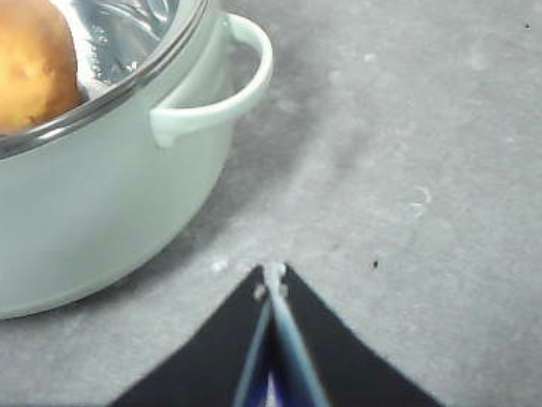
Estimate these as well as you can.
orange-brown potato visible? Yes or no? Yes.
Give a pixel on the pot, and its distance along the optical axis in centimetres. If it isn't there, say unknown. (72, 202), 27.8 centimetres
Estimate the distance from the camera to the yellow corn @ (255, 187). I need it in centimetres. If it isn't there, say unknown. unknown
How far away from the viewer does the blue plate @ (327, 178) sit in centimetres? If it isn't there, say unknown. unknown
